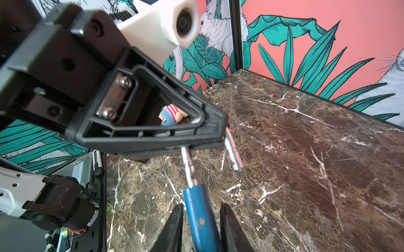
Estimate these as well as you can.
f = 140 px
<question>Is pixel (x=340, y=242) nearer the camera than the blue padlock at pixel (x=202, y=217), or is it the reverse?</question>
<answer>the blue padlock at pixel (x=202, y=217)</answer>
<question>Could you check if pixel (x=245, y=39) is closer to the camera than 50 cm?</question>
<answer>no</answer>
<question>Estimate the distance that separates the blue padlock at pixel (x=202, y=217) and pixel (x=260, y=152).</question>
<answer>34.9 cm</answer>
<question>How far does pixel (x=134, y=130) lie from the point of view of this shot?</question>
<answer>7.9 cm</answer>
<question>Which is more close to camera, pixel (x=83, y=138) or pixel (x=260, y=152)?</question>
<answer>pixel (x=83, y=138)</answer>
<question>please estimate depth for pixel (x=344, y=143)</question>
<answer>33.9 cm</answer>
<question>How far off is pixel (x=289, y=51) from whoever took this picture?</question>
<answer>49.9 cm</answer>
